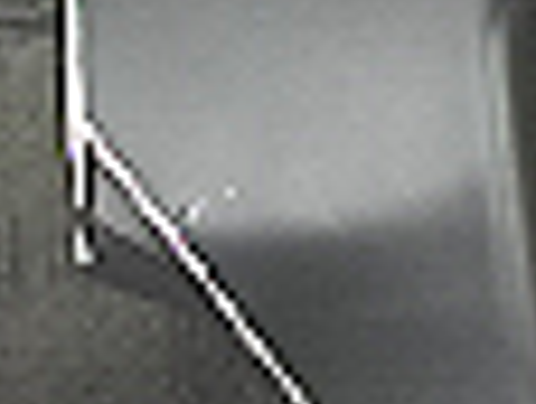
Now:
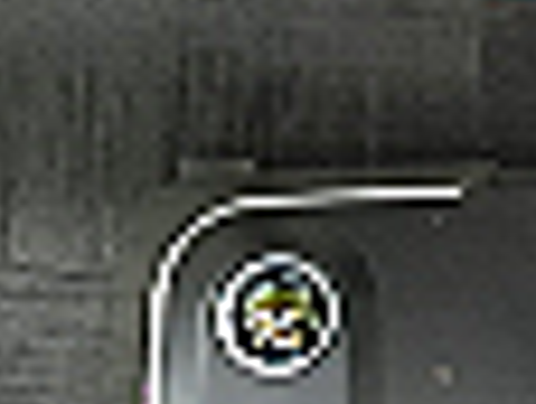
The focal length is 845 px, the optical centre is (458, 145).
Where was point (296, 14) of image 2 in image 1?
out of view
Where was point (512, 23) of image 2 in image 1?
out of view
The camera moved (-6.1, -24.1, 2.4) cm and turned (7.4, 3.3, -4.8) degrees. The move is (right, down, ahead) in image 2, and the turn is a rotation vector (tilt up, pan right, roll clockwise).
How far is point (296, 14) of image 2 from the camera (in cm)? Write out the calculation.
Same point in image 1: out of view, so can't triangulate
Estimated depth ≈ 68.6 cm
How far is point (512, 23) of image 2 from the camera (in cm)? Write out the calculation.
Same point in image 1: out of view, so can't triangulate
Estimated depth ≈ 74.8 cm
